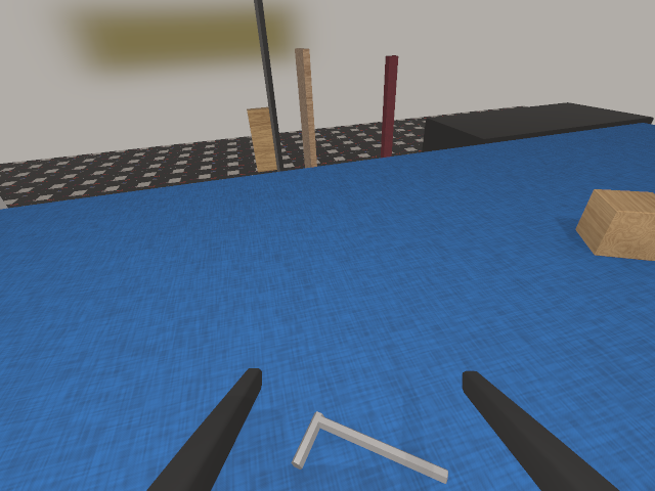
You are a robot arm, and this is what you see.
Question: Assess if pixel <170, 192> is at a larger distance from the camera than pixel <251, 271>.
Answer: yes

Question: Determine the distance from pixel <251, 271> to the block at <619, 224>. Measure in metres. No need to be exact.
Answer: approximately 0.33 metres

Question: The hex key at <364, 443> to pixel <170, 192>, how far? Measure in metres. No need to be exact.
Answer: approximately 0.44 metres

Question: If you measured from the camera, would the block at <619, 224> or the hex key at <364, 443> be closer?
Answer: the hex key

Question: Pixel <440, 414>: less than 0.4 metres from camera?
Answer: yes

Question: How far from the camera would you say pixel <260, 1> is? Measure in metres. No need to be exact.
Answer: approximately 2.14 metres

